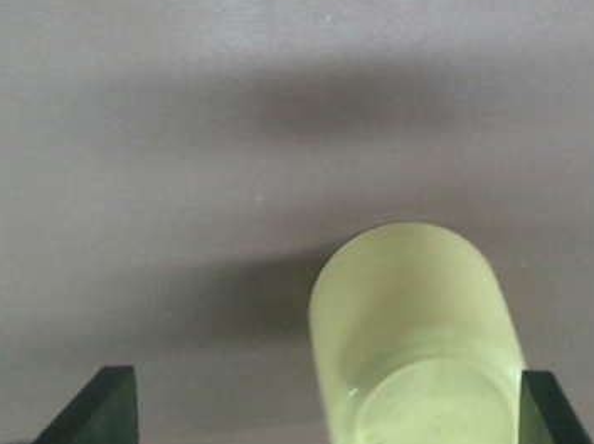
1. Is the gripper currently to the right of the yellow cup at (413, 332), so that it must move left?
no
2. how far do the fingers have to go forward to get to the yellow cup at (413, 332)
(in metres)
0.015 m
